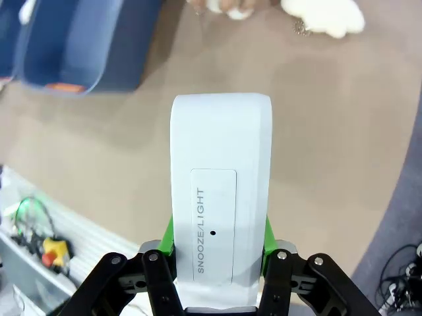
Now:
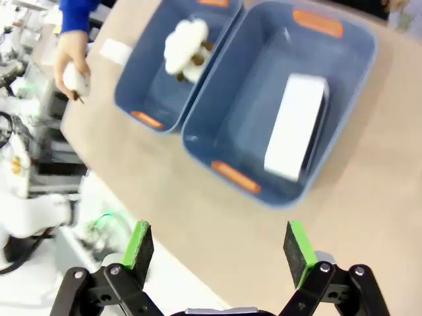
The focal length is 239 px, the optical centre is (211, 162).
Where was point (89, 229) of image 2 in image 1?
[13, 222]
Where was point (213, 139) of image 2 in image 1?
[59, 69]
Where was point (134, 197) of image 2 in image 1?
[22, 160]
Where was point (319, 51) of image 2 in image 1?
out of view
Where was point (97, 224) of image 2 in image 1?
[18, 214]
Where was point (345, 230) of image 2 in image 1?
hidden
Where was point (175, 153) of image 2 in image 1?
[38, 100]
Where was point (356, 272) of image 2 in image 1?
on the gripper
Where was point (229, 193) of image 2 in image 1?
[81, 114]
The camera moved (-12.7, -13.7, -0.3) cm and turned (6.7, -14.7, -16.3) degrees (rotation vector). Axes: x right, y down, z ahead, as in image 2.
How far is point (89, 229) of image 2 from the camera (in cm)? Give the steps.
Match in image 1: (13, 222)
Lens distortion: too large to triangulate
Depth ≈ 80.8 cm
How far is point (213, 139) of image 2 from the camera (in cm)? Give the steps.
Match in image 1: (59, 69)
Lens distortion: too large to triangulate
Depth ≈ 41.9 cm
